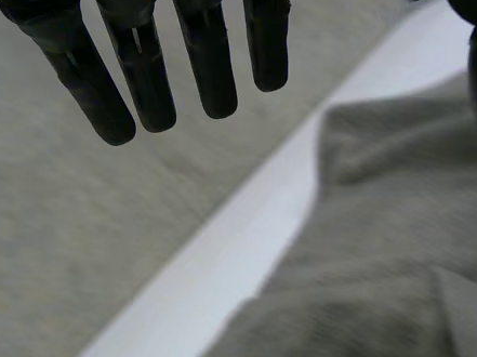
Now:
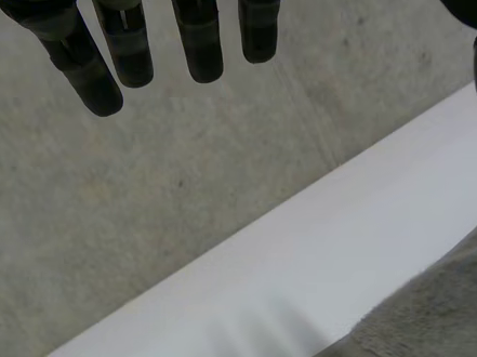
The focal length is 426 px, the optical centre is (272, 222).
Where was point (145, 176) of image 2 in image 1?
[38, 274]
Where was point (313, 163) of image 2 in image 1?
[187, 222]
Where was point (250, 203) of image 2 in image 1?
[140, 270]
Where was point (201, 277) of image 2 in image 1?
[106, 349]
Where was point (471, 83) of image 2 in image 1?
[305, 122]
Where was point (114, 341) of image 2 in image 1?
out of view
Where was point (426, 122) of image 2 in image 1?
[271, 167]
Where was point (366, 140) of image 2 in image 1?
[228, 190]
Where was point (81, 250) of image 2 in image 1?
out of view
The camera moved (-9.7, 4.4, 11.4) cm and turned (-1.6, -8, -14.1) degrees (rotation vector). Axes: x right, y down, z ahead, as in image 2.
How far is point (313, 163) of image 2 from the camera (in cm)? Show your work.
In image 1: (187, 222)
Lens distortion: small
Without the rotation = (187, 222) rotated by (1.6, 8, 14.1) degrees = (251, 197)
Shift in x = 251 - 313 = -62 px
Pixels from centre = 251 - 272 = -21 px
Depth = (focal length * move right - pixels from centre * move ahead) / shift = (426 * (-9.7) - (-21) * 11.4) / (-62) = (-4132.2 - (-239.4)) / (-62) = -3892.8 / (-62) = 62.8 cm
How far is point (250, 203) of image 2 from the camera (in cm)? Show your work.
In image 1: (140, 270)
Lens distortion: small
Without the rotation = (140, 270) rotated by (1.6, 8, 14.1) degrees = (197, 231)
Shift in x = 197 - 250 = -53 px
Pixels from centre = 197 - 272 = -75 px
Depth = (focal length * move right - pixels from centre * move ahead) / shift = (426 * (-9.7) - (-75) * 11.4) / (-53) = (-4132.2 - (-855)) / (-53) = -3277.2 / (-53) = 61.8 cm
